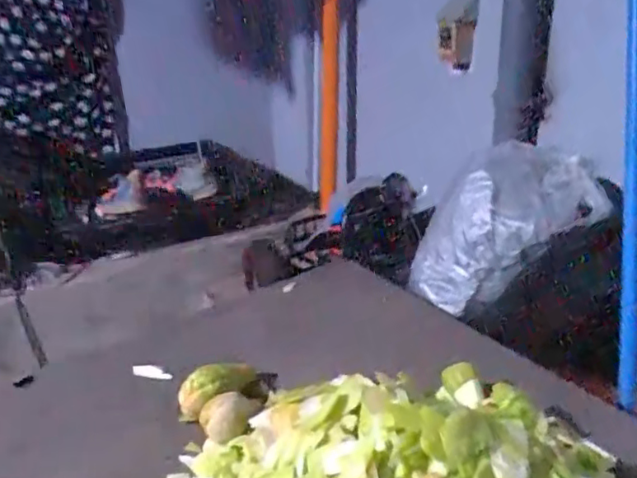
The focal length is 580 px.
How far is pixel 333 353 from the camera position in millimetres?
1234

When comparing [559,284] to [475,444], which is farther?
[559,284]

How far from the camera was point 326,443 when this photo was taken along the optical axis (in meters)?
0.609

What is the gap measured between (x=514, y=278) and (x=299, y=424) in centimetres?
58.4

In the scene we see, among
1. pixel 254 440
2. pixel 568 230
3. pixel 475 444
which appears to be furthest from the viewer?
pixel 568 230

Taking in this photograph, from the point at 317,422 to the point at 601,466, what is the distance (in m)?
0.348

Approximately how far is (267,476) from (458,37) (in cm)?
109.6

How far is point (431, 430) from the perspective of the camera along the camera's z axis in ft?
1.810

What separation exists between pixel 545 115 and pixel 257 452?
3.134 feet

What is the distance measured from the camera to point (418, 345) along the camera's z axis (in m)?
1.199

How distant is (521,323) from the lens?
1.121 metres

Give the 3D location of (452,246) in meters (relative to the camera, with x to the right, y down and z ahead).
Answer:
(0.265, 0.014, 1.138)

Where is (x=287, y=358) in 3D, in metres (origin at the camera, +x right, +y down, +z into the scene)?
(-0.066, 0.255, 1.247)

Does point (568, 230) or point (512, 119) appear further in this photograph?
point (512, 119)

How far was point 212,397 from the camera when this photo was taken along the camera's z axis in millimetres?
806

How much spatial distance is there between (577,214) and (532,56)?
0.380m

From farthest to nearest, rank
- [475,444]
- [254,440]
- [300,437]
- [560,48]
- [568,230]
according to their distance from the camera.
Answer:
[560,48], [568,230], [254,440], [300,437], [475,444]

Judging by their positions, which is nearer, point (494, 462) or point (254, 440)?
point (494, 462)

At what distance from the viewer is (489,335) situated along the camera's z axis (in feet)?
3.756

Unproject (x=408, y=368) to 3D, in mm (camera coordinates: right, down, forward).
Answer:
(186, 268, 1196)

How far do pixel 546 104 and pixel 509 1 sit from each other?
26.8 cm

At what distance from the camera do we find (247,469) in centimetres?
68.3

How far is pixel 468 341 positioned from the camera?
3.788ft
